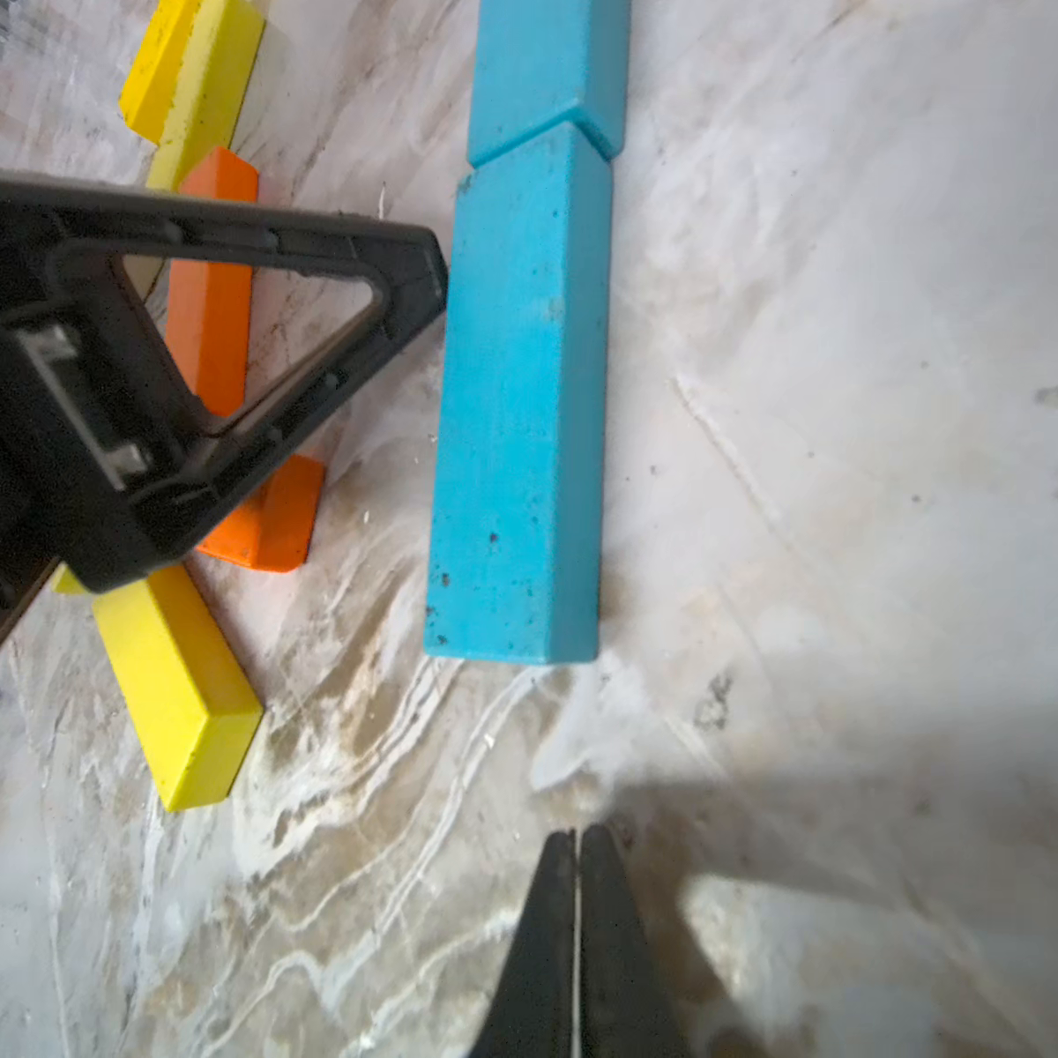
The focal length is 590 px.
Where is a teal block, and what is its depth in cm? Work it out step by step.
Position in the image: (518, 475)
Edge pixels: (510, 662), (527, 142)
Size in pixels = sqrt((527 - 510)^2 + (662 - 142)^2) = 520 px
Physical size ≈ 8.8 cm
Distance = focal length * physical size / size in pixels = 590 * 8.8 / 520 = 10.0 cm
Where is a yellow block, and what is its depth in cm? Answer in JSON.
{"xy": [196, 711], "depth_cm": 14.9}
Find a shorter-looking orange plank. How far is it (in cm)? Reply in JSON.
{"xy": [207, 336], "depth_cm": 18.2}
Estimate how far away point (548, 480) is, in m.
0.096
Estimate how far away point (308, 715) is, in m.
0.147
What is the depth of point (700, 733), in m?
0.091
